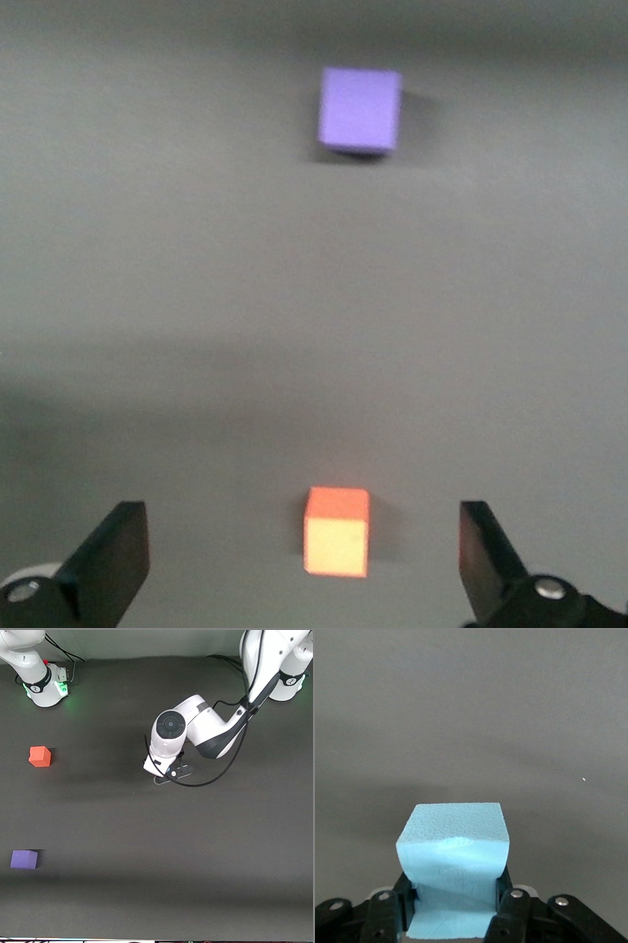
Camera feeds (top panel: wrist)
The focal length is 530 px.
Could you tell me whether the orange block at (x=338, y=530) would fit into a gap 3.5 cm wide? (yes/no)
no

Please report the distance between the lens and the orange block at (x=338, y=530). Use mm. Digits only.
534

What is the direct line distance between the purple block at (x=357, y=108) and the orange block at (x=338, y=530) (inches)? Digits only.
15.7

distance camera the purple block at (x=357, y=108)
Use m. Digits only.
0.445

